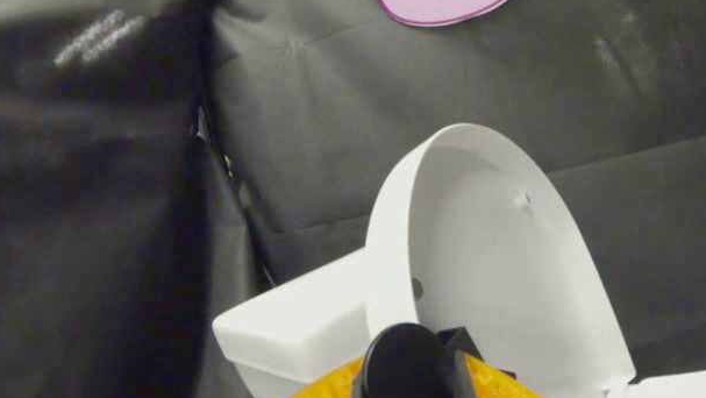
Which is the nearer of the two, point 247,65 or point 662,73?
point 662,73

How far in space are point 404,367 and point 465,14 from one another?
59.4 centimetres

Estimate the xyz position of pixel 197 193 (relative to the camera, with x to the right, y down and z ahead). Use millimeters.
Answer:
(-262, -12, 601)

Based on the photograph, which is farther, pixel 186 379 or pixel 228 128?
pixel 228 128

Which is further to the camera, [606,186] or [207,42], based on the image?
[207,42]

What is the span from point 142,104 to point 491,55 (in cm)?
55.0

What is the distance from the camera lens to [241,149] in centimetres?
68.8

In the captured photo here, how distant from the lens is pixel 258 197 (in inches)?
27.28

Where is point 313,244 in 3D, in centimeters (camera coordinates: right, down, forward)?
(-7.3, 9.3, 68.0)

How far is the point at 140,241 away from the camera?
47.6 cm

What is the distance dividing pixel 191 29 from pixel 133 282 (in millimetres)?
517

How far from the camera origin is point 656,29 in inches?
16.09

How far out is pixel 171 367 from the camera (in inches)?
17.49

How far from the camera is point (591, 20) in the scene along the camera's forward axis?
1.479 ft

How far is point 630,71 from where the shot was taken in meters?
0.45

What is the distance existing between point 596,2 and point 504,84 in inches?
9.25

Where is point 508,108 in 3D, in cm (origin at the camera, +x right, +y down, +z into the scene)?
(23.3, -16.2, 53.4)

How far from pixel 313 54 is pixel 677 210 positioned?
27.25 inches

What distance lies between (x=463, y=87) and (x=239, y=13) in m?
0.47

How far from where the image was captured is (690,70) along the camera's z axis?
0.40m

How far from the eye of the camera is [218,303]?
21.68 inches
